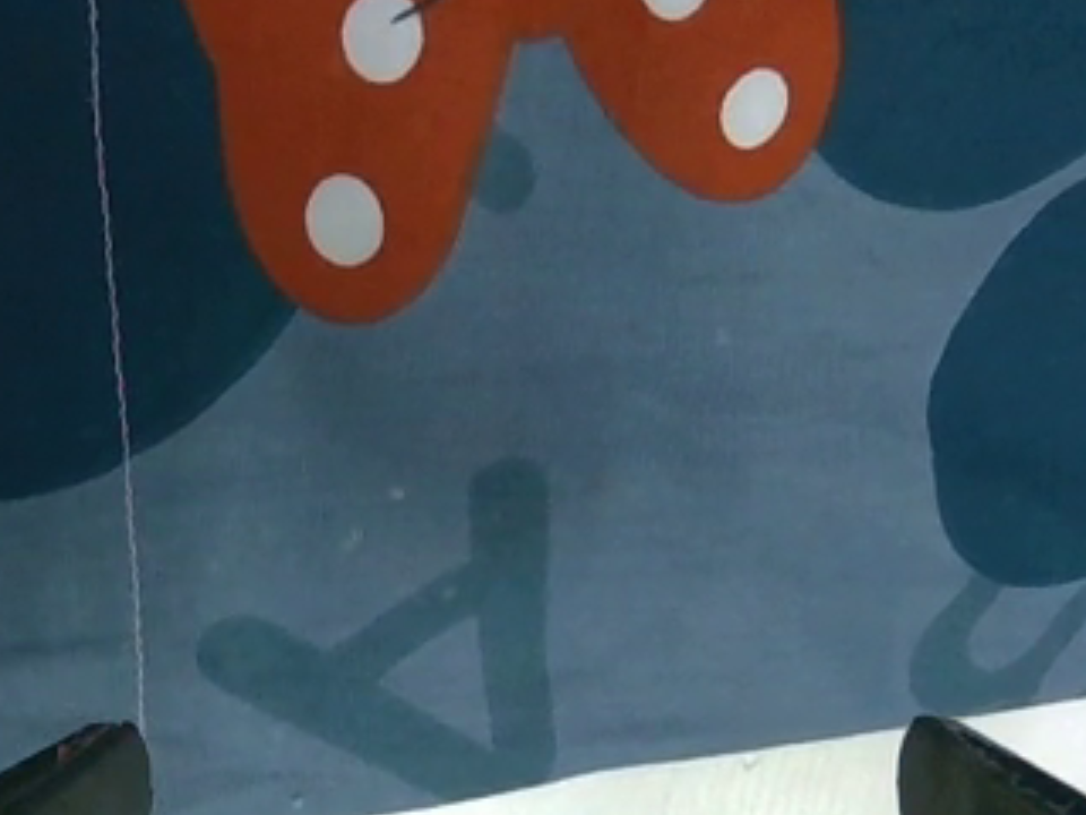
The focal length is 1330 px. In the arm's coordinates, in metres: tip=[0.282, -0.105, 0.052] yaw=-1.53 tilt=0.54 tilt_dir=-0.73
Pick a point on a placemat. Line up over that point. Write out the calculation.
Placemat: pixel (595, 449)
Spot straight below the gripper: (415, 604)
Error right in the image ≈ 0.026 m
Error up in the image ≈ 0.019 m
Image right, in the arm's axes = (cos(yaw), sin(yaw)) = (cos(-1.53), sin(-1.53)) = (0.041, -0.999)
Image up, in the arm's axes = (-sin(yaw), cos(yaw)) = (0.999, 0.041)
Move = error right · image right + error up · image up = 0.026 · (0.041, -0.999) + 0.019 · (0.999, 0.041) = (0.020, -0.025) m
New position = tip + move = (0.282, -0.105) + (0.020, -0.025) = (0.302, -0.130) m
Length of the move = √(0.020² + (-0.025)²) = 0.032 m
Lined up already (within 0.02 m)? 0.032 ≥ 0.02, so no
